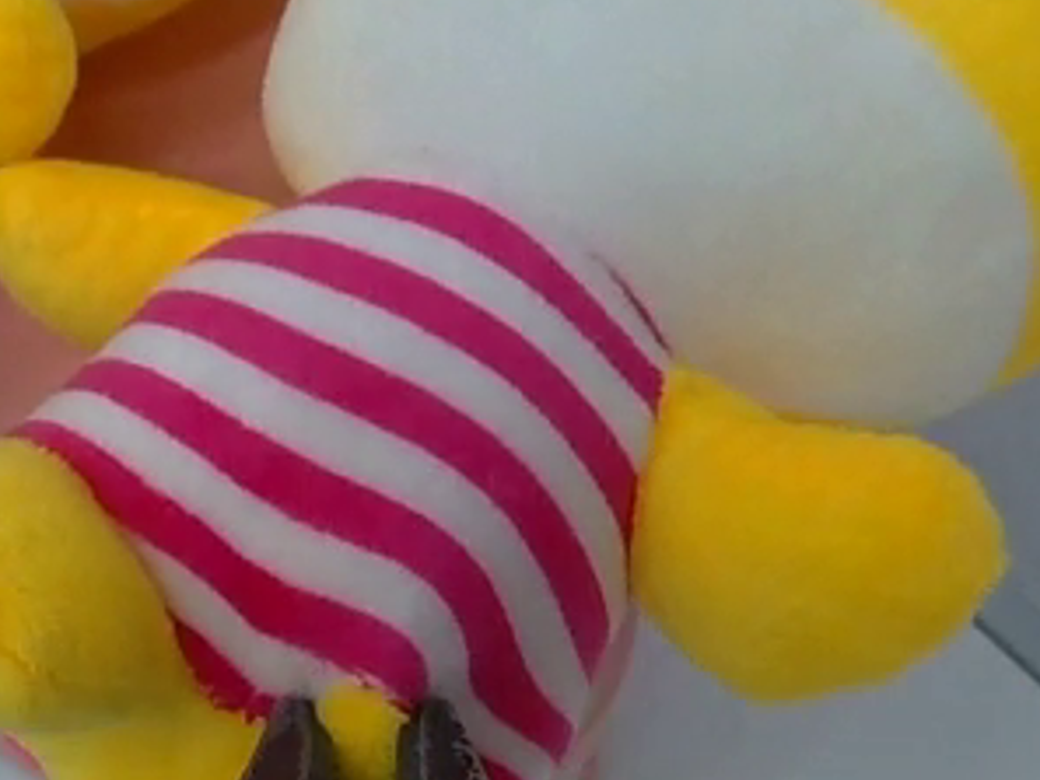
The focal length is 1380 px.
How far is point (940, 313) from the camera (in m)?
0.158
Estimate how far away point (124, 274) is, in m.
0.181
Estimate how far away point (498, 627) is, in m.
0.143
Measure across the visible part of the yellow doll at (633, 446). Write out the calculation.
True span ≈ 10.7 cm
Endpoints: (285, 26), (835, 689)
Span in pixels = √((835 − 285)² + (689 − 26)²) = 861 px
